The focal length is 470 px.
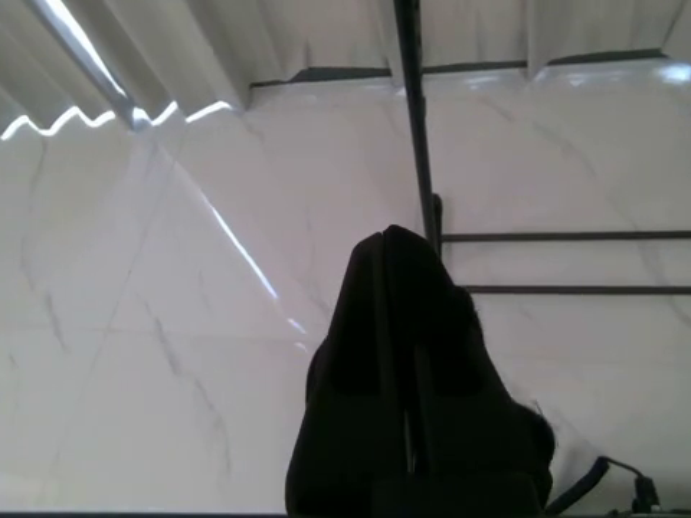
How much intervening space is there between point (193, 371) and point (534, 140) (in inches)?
43.48

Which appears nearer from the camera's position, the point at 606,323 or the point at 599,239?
the point at 606,323

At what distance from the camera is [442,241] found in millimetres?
1174

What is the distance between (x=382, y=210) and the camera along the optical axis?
128.3 cm

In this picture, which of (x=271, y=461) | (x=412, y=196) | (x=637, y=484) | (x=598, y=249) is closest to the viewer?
(x=637, y=484)

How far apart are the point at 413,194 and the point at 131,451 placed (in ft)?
3.102

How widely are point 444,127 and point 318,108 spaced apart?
41.8cm

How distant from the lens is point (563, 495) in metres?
0.848

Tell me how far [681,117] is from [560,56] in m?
0.373

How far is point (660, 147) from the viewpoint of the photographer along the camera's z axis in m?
1.211

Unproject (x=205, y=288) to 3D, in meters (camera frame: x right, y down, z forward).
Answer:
(-0.379, 0.080, 1.262)

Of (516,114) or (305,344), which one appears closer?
(305,344)

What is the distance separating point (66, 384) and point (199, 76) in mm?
1005

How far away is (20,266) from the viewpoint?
4.670ft

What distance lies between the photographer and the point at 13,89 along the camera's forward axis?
5.182ft

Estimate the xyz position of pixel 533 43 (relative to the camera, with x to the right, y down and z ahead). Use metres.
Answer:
(0.534, -0.613, 1.312)

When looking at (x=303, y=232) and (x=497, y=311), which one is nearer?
(x=497, y=311)

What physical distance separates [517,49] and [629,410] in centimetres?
104.7

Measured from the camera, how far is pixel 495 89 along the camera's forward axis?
1422 millimetres

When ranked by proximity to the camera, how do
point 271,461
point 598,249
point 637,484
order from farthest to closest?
1. point 598,249
2. point 271,461
3. point 637,484

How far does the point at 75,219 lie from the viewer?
1.480m

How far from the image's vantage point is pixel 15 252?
1.458 meters

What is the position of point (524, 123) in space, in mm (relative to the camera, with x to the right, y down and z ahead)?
(519, -394, 1340)
